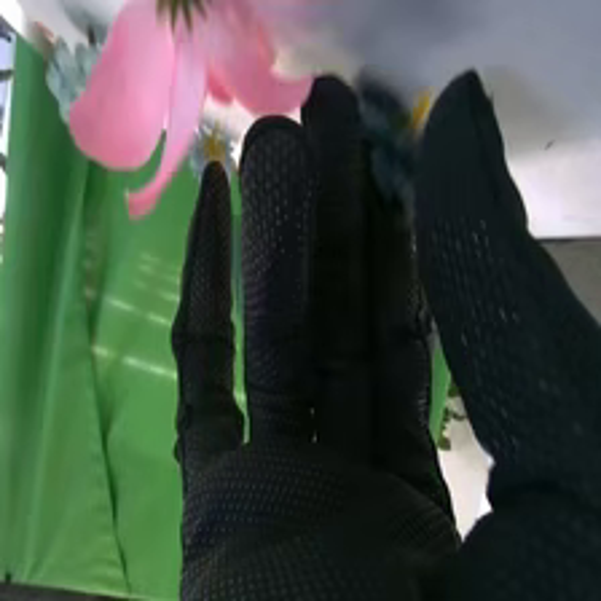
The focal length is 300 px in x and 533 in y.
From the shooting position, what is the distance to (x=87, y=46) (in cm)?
16.0

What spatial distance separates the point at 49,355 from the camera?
1126 millimetres

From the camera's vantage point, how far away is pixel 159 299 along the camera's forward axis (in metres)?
1.23

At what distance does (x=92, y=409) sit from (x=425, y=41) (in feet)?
4.89

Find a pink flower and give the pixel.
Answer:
(167, 81)

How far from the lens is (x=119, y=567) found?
136.2 cm

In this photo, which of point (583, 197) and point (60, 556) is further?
point (60, 556)

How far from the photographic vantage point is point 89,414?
1235mm

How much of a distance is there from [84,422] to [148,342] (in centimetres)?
32.4

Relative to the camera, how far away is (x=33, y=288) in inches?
42.47

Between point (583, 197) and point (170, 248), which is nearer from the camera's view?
point (583, 197)

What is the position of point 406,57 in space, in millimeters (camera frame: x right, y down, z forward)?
(32, -42, 94)

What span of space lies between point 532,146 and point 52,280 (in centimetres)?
140.6

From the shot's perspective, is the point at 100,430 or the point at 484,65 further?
the point at 100,430

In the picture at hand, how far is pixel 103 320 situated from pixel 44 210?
285 mm

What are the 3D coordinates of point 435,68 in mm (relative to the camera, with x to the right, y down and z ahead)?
(41, -40, 94)

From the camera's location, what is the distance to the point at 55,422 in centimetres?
118.8

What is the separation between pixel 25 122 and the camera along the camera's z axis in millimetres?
1031
